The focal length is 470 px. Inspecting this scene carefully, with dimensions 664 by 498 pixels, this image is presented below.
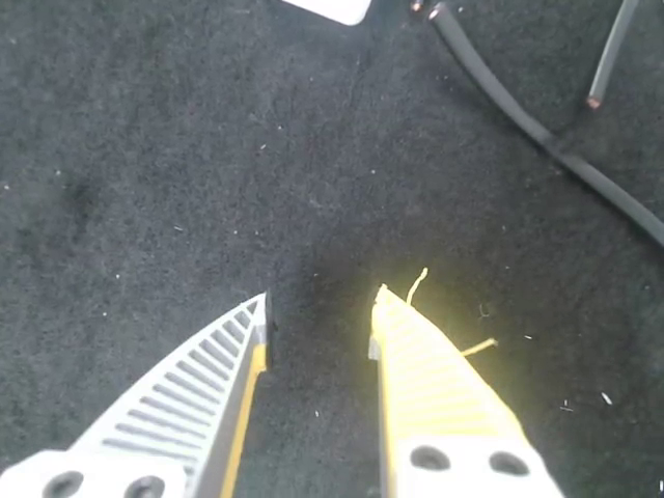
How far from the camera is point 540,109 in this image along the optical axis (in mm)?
135

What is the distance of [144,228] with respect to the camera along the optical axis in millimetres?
139

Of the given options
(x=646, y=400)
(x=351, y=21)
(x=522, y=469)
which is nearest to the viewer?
(x=522, y=469)

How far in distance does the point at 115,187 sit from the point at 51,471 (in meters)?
0.087

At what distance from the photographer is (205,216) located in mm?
138

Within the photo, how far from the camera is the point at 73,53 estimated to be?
0.131 meters

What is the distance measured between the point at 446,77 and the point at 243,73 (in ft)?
0.188

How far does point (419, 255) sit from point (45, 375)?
12.0 cm

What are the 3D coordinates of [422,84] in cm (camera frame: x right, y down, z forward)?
(2.9, -4.5, 13.4)

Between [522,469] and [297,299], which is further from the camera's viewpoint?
[297,299]

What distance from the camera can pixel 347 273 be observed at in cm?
14.1

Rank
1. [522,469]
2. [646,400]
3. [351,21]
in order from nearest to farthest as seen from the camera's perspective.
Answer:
[522,469], [351,21], [646,400]

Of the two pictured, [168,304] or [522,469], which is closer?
[522,469]

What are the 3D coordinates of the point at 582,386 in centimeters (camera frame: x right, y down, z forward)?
(8.2, 4.5, 14.9)

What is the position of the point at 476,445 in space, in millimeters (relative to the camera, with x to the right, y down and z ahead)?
(26, 34, 78)

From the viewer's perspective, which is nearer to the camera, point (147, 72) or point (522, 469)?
point (522, 469)

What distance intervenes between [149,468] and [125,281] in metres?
0.082

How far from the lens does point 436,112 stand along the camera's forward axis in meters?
0.135

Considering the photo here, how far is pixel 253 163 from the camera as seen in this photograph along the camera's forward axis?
0.447ft

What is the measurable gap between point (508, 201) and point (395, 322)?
0.178 ft

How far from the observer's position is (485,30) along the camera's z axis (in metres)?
0.132

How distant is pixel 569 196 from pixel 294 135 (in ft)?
0.271

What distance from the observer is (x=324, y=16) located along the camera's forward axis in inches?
5.13
